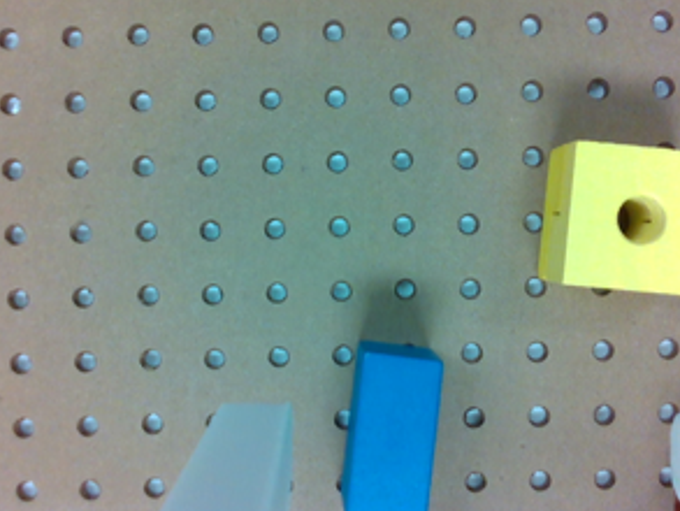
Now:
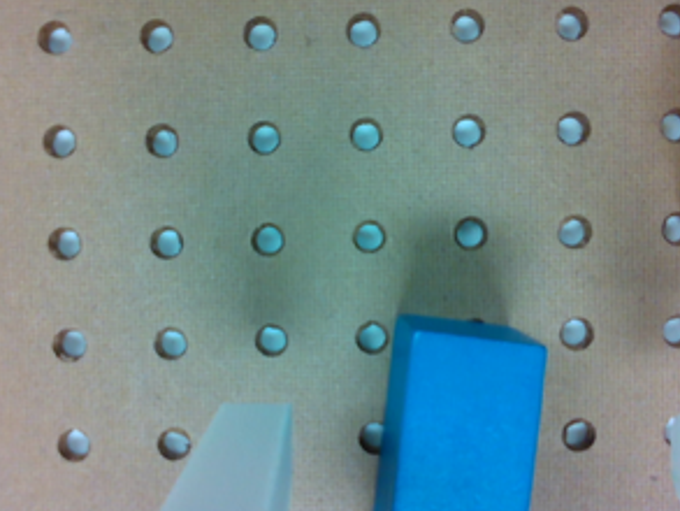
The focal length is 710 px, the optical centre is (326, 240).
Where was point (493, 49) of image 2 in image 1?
[418, 174]
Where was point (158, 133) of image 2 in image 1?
[208, 224]
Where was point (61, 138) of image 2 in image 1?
[145, 227]
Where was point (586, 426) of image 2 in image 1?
[478, 411]
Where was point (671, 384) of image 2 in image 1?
[532, 385]
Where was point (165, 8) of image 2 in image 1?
[213, 147]
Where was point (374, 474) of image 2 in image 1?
[344, 443]
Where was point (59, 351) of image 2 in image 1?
[143, 364]
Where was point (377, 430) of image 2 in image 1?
[345, 415]
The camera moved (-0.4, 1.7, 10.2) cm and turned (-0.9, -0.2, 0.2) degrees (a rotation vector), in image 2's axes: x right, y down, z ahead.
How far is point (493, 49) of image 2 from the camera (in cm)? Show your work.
In image 1: (418, 174)
Lens distortion: small
With the camera's turn undone = (418, 174) rotated by (0.9, 0.2, -0.2) degrees = (420, 162)
Shift in y = 162 − 49 = 113 px
Pixels from centre = 162 − 240 = -78 px
Depth = (focal length × move down − pixels from centre × move ahead) / shift = (710 × 1.7 − (-78) × 10.2) / 113 = (1207 − (-795.6)) / 113 = 2002.6 / 113 = 17.7 cm
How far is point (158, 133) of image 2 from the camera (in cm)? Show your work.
In image 1: (208, 224)
Lens distortion: small
With the camera's turn undone = (208, 224) rotated by (0.9, 0.2, -0.2) degrees = (210, 213)
Shift in y = 213 − 133 = 80 px
Pixels from centre = 213 − 240 = -27 px
Depth = (focal length × move down − pixels from centre × move ahead) / shift = (710 × 1.7 − (-27) × 10.2) / 80 = (1207 − (-275.4)) / 80 = 1482.4 / 80 = 18.5 cm
